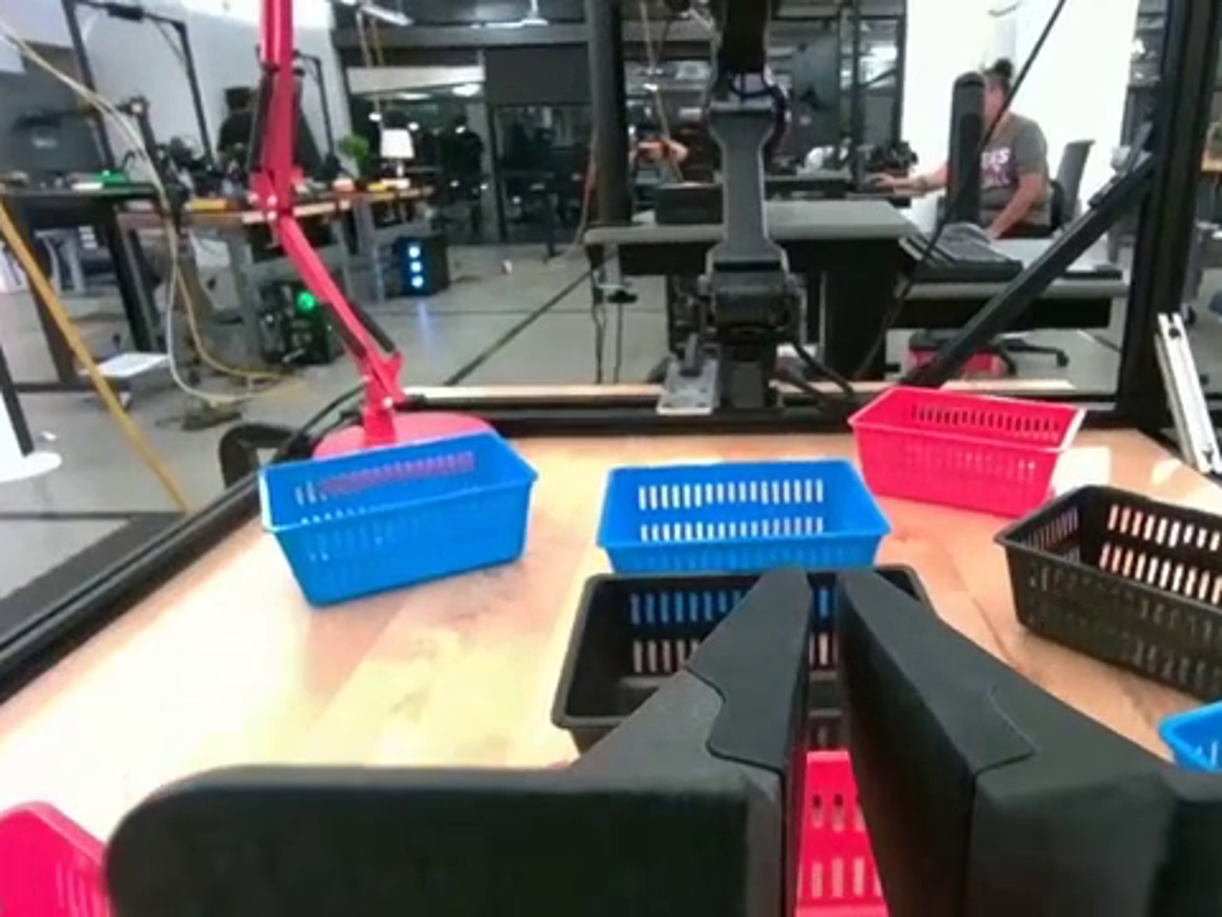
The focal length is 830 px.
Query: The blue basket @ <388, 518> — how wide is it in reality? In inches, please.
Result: about 5.4 inches
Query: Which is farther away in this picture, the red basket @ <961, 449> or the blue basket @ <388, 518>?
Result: the red basket
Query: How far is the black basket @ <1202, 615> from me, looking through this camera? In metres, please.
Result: about 0.361 metres
